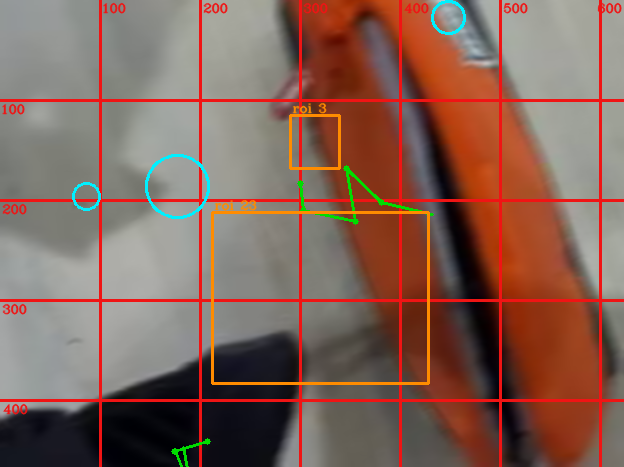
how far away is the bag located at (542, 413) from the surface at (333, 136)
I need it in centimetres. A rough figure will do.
13 cm
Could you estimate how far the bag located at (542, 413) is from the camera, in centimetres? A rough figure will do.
28 cm
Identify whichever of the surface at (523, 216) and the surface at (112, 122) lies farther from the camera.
the surface at (112, 122)
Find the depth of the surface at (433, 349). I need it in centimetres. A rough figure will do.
30 cm
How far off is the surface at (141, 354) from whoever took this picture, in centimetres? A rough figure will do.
39 cm
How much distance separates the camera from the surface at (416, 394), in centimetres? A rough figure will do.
37 cm
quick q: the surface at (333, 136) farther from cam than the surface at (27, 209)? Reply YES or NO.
NO
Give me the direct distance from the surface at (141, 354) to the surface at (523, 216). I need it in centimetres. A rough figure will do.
19 cm
